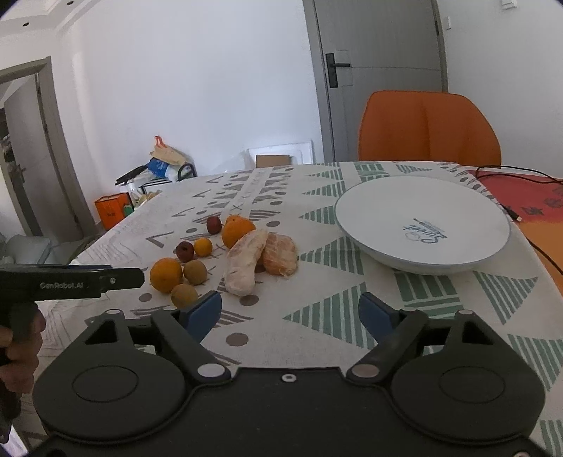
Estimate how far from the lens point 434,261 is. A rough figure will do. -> ~23 cm
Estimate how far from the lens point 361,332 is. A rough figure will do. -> ~19 cm
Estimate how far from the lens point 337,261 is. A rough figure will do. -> ~27 cm
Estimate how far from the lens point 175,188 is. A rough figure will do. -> ~59 cm
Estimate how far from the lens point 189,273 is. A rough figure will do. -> ~26 cm
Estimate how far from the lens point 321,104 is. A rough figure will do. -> ~153 cm
